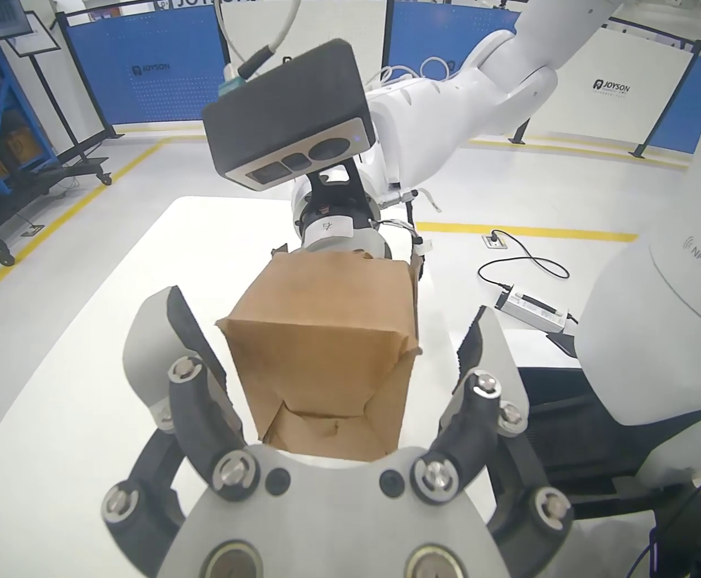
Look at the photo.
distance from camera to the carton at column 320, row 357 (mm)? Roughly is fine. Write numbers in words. One hundred three millimetres.
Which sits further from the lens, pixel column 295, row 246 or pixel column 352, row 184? Pixel column 295, row 246.
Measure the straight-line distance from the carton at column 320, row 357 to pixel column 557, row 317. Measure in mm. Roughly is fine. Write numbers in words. One thousand three hundred eighty-five millimetres.
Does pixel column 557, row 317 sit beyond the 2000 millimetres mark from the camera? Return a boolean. False
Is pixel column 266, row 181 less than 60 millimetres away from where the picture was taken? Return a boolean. False
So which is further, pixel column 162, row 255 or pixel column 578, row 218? Pixel column 578, row 218.
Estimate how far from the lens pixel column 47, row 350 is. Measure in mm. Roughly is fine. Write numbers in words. Nine hundred fifty-nine millimetres.
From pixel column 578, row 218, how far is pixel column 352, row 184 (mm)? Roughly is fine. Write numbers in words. Two thousand three hundred sixteen millimetres.
